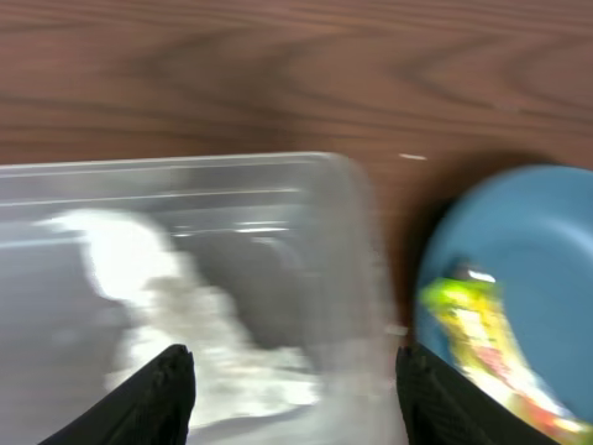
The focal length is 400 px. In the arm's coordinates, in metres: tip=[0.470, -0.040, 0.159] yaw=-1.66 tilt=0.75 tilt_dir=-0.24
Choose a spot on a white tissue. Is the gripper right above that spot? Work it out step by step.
White tissue: pixel (257, 382)
Going straight down, the gripper lands at: (258, 351)
Error right in the picture: about 0.000 m
Error up in the picture: about -0.015 m
Picture right, in the arm's axes = (cos(yaw), sin(yaw)) = (cos(-1.66), sin(-1.66)) = (-0.089, -0.996)
Picture up, in the arm's axes = (-sin(yaw), cos(yaw)) = (0.996, -0.089)
Move = error right * picture right + error up * picture up = 0.000 * (-0.089, -0.996) + (-0.015) * (0.996, -0.089) = (-0.015, 0.001) m
New position = tip + move = (0.470, -0.040) + (-0.015, 0.001) = (0.455, -0.039) m
Length of the move = sqrt((-0.015)^2 + 0.001^2) = 0.015 m
Lined up (within 0.02 m)? 0.015 < 0.02, so yes
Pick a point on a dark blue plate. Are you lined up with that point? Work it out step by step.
Dark blue plate: pixel (576, 240)
Going straight down, the gripper lands at: (258, 351)
Error right in the picture: about 0.225 m
Error up in the picture: about 0.075 m
Picture right, in the arm's axes = (cos(yaw), sin(yaw)) = (cos(-1.66), sin(-1.66)) = (-0.089, -0.996)
Picture up, in the arm's axes = (-sin(yaw), cos(yaw)) = (0.996, -0.089)
Move = error right * picture right + error up * picture up = 0.225 * (-0.089, -0.996) + 0.075 * (0.996, -0.089) = (0.055, -0.231) m
New position = tip + move = (0.470, -0.040) + (0.055, -0.231) = (0.525, -0.271) m
Length of the move = sqrt(0.055^2 + (-0.231)^2) = 0.237 m
Lined up (within 0.02 m)? 0.237 >= 0.02, so no
